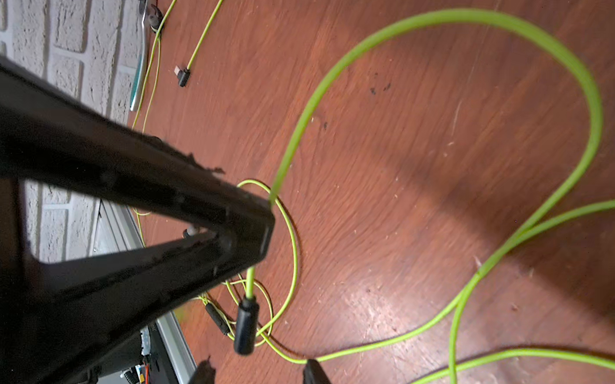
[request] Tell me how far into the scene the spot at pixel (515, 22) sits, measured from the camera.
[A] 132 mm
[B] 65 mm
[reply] [A] 132 mm
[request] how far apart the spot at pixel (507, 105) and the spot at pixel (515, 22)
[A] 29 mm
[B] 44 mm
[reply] [A] 29 mm
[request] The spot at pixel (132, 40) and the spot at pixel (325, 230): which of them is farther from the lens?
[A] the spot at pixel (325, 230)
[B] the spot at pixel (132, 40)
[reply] [B] the spot at pixel (132, 40)
